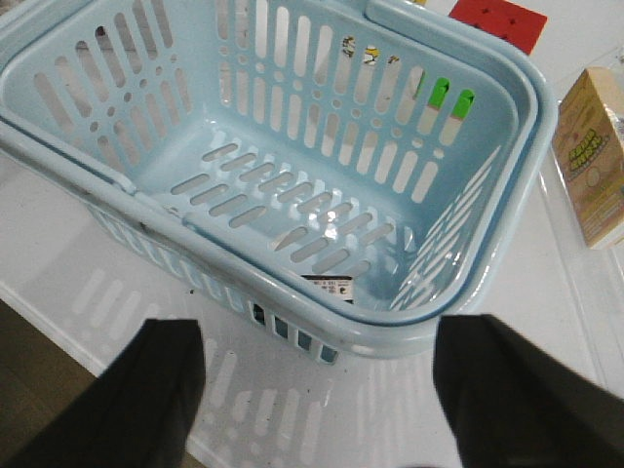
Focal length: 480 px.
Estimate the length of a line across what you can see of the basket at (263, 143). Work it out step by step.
Real size ≈ 24.9 cm
Edge pixels: (54, 181), (531, 181)
Size in pixels = 531 - 54 = 477 px
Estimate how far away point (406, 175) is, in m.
0.426
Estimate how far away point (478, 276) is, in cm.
22.5
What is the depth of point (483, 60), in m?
0.317
